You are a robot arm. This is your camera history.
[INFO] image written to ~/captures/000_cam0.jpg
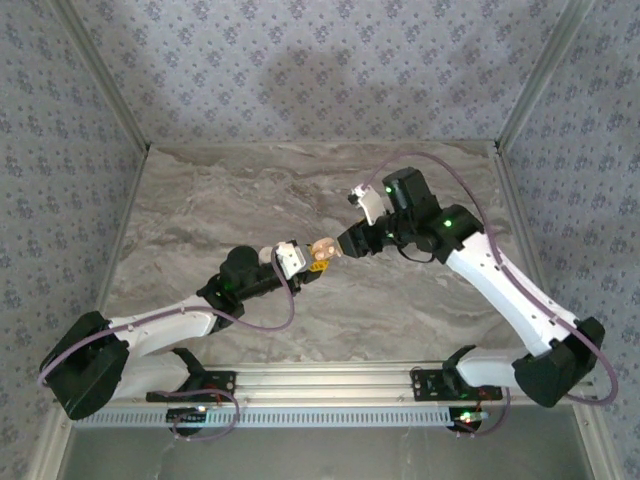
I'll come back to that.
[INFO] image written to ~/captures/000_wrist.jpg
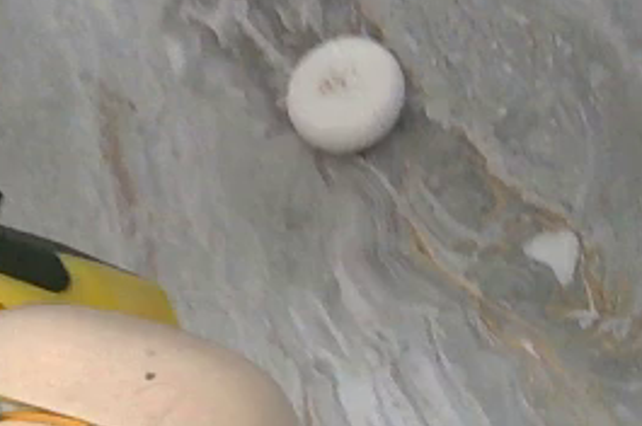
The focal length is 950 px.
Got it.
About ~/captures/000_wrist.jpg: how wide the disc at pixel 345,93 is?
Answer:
It measures about 49 mm.
